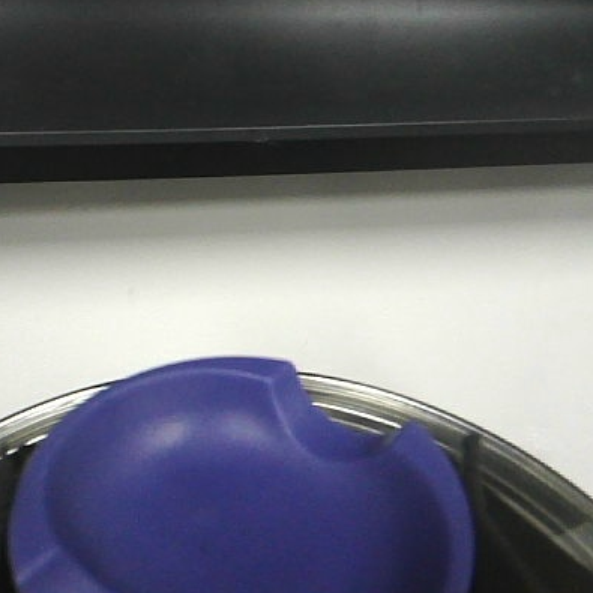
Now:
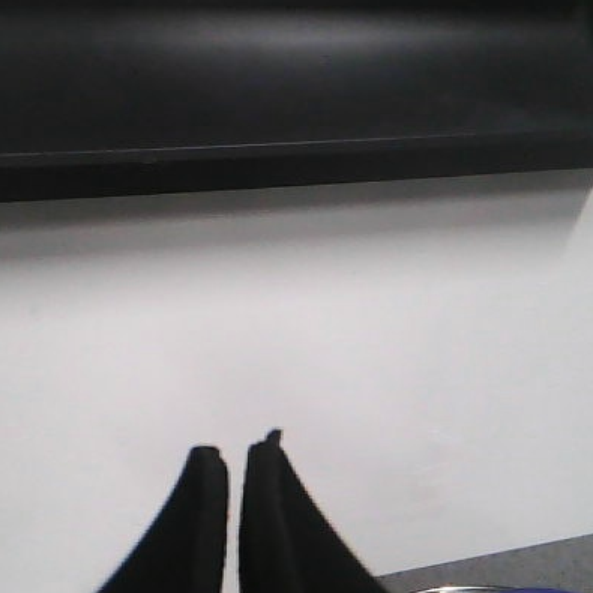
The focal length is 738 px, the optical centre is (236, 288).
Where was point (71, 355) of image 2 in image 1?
[164, 338]
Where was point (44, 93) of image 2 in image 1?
[154, 69]
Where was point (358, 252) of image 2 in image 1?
[464, 244]
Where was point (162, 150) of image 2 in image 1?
[273, 130]
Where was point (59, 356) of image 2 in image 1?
[152, 339]
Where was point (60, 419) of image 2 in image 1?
hidden
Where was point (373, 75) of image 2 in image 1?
[496, 54]
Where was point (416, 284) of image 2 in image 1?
[525, 279]
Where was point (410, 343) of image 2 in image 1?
[515, 341]
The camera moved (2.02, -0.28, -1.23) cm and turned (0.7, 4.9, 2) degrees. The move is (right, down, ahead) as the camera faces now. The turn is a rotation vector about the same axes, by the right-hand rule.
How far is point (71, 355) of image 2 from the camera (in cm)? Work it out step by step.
Same point in image 1: (164, 338)
Lens distortion: small
Without the rotation = (164, 338) rotated by (-0.7, -4.9, -2) degrees = (101, 351)
Parallax in x = 101 - 71 = 30 px
Pixels from centre = 101 - 236 = -135 px
Depth = (focal length * move right - pixels from centre * move ahead) / parallax = (738 * 2.02 - (-135) * (-1.23)) / 30 = (1490.76 - 166.05) / 30 = 1324.71 / 30 = 44.2 cm
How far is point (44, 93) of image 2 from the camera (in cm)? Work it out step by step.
Same point in image 1: (154, 69)
Lens distortion: small
Without the rotation = (154, 69) rotated by (-0.7, -4.9, -2) degrees = (82, 80)
Parallax in x = 82 - 44 = 38 px
Pixels from centre = 82 - 236 = -154 px
Depth = (focal length * move right - pixels from centre * move ahead) / parallax = (738 * 2.02 - (-154) * (-1.23)) / 38 = (1490.76 - 189.42) / 38 = 1301.34 / 38 = 34.2 cm
